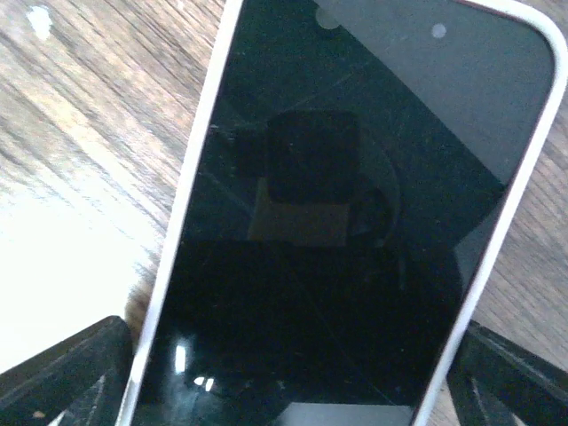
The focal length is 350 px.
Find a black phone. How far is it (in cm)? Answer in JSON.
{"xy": [369, 132], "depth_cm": 8.3}
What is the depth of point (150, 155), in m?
0.091
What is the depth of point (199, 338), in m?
0.092
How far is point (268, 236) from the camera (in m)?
0.088
